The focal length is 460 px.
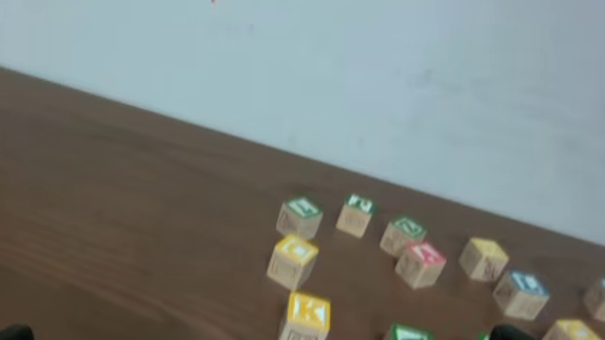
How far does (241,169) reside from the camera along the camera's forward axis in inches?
21.76

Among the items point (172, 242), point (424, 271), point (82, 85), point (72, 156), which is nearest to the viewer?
point (172, 242)

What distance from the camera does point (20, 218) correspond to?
36.2 centimetres

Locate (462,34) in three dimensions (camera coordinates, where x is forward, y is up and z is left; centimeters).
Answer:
(55.9, 15.6, -18.4)

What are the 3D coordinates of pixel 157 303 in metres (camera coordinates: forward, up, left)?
(0.327, -0.099, 0.107)

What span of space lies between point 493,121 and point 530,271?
186 millimetres

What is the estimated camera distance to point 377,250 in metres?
0.478

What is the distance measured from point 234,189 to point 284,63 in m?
0.186

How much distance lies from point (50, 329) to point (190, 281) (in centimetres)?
10.9

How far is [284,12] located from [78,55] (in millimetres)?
292

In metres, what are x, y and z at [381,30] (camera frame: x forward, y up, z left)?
(0.566, 0.166, -0.093)

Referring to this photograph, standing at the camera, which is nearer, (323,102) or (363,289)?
(363,289)

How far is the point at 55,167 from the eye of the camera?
445 mm

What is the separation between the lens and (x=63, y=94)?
1.985ft

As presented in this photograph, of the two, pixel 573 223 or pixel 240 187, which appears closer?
pixel 240 187

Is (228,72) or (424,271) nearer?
(424,271)

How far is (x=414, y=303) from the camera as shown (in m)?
0.416

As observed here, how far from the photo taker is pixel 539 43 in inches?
21.86

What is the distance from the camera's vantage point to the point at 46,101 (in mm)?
568

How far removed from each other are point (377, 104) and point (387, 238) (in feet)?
0.651

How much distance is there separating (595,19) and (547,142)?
145 mm

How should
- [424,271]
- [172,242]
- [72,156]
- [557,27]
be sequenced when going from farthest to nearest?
[557,27], [72,156], [424,271], [172,242]

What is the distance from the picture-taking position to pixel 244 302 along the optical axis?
0.355 meters
